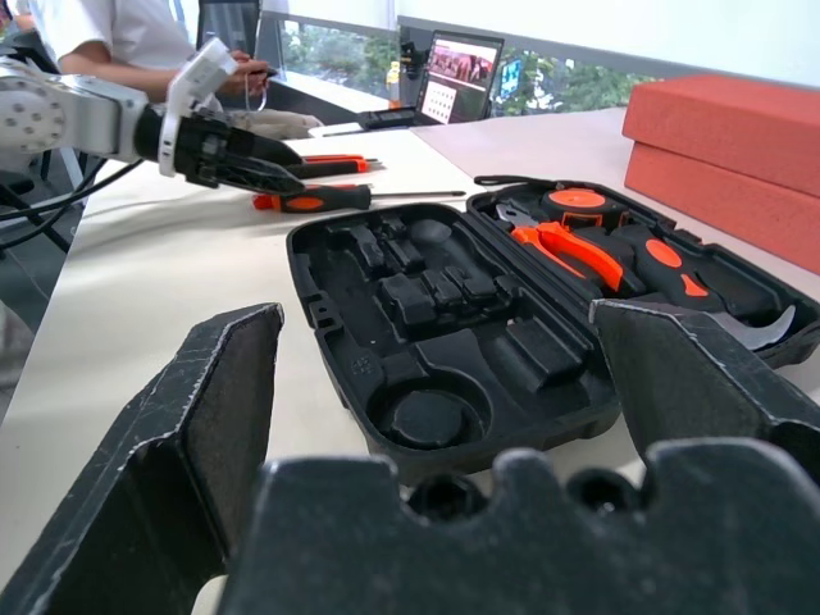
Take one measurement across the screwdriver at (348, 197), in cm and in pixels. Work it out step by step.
Actual span ~ 21.5 cm
Edges: (254, 201), (465, 194)
Span in pixels = sqrt((465 - 254)**2 + (201 - 194)**2) = 211 px
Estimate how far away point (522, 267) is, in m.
0.34
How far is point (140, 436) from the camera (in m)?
0.06
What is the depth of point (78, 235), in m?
0.43
